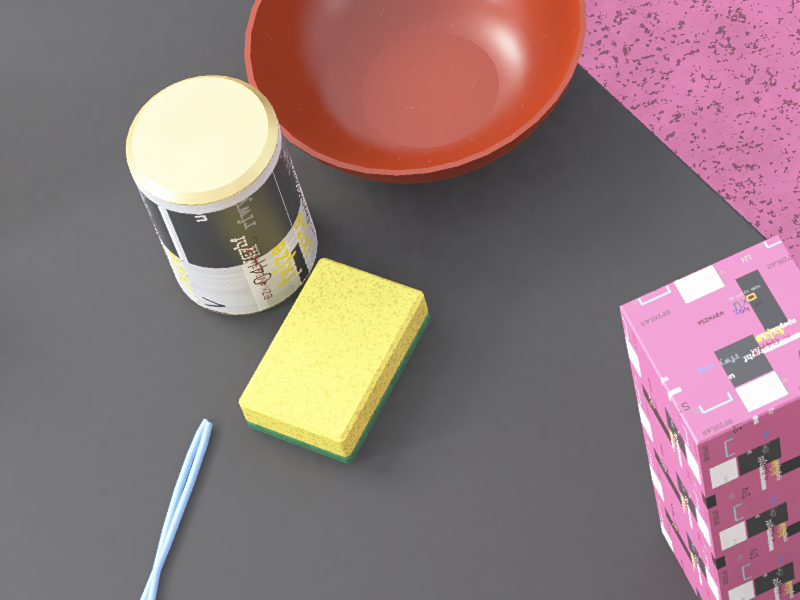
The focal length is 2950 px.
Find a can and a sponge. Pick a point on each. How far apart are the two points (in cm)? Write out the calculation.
Can: pixel (222, 194), depth ≈ 138.5 cm
Sponge: pixel (335, 360), depth ≈ 142.4 cm
Gap in the image plane ≈ 9.4 cm
Depth gap = 142.4 - 138.5 = 3.9 cm
Total distance = √(gap in the image plane² + depth gap²) = √(9.4² + 3.9²) = 10.2 cm
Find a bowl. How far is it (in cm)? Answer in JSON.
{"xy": [412, 78], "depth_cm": 153.0}
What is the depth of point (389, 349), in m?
1.42
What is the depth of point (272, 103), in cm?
148.6
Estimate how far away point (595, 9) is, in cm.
262.1
